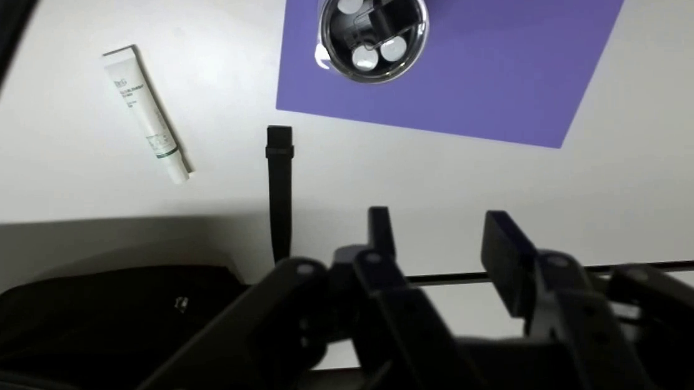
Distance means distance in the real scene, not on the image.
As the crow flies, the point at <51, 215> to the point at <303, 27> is 356 millimeters.
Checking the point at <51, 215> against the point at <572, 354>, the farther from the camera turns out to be the point at <51, 215>.
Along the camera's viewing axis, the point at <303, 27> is 440 millimeters out.
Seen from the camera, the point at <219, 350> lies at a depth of 91 millimeters.
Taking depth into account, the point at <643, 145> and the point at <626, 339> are 541 millimeters apart.
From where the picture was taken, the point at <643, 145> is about 534 millimeters away.
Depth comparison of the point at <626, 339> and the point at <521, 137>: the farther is the point at <521, 137>.
